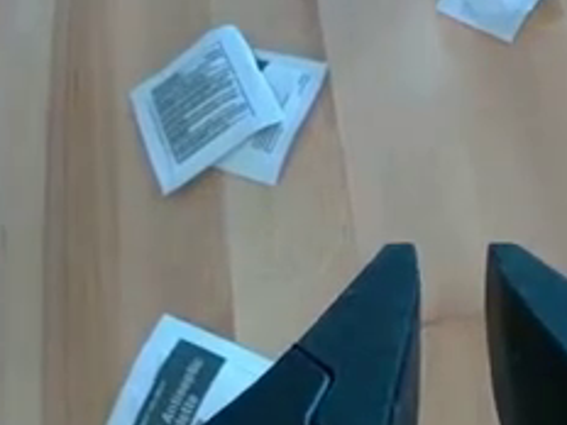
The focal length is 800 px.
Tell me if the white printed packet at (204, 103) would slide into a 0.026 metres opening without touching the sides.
no
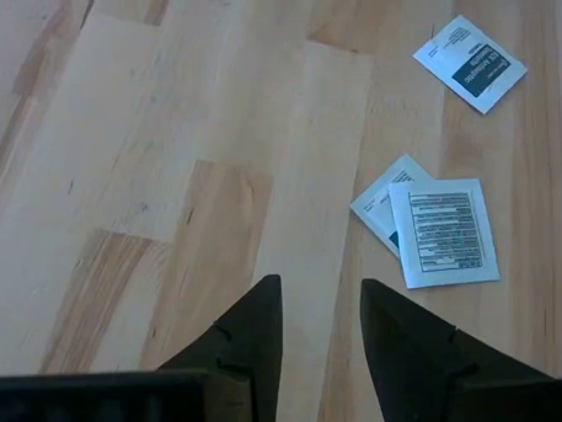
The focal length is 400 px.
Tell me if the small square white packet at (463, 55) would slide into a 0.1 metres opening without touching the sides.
yes
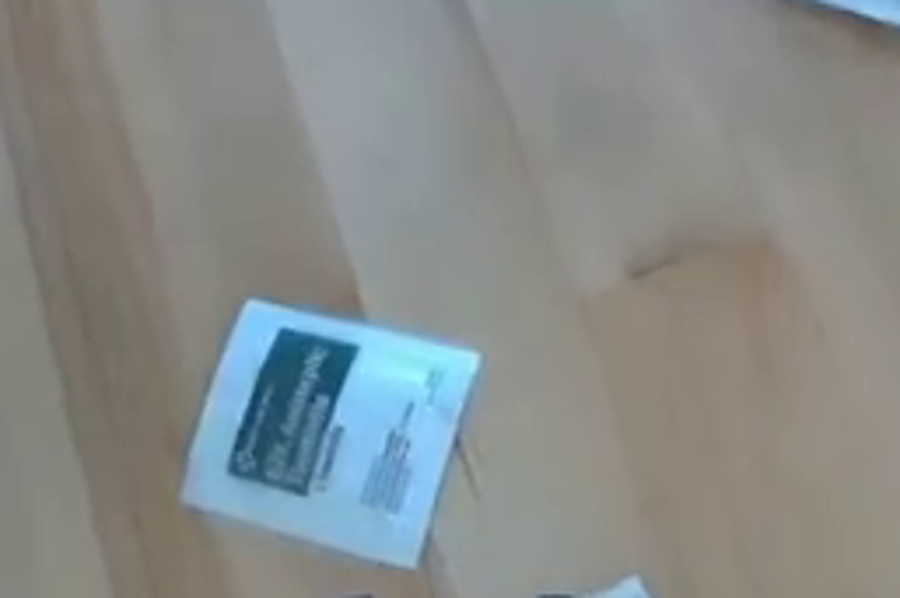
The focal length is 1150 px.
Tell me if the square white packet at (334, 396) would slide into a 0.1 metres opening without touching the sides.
yes
